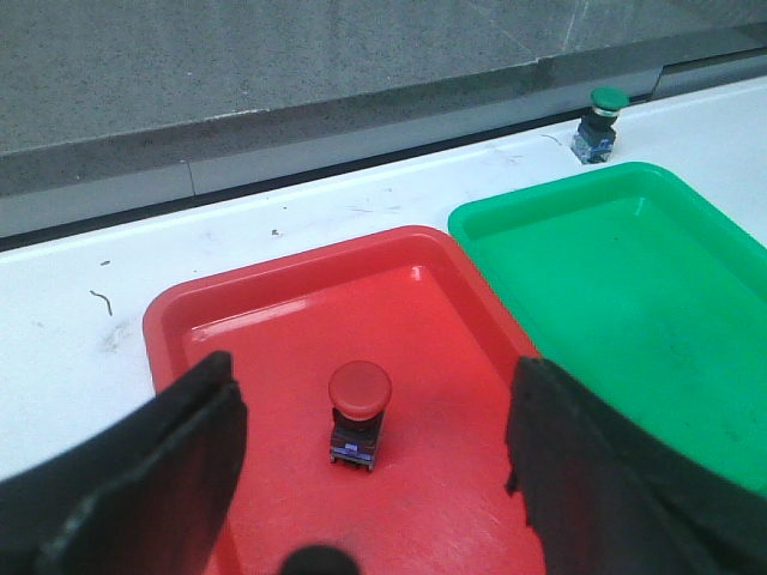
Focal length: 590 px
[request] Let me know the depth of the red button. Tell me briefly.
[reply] Close to 0.347 m.
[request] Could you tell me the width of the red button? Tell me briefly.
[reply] Maybe 0.036 m.
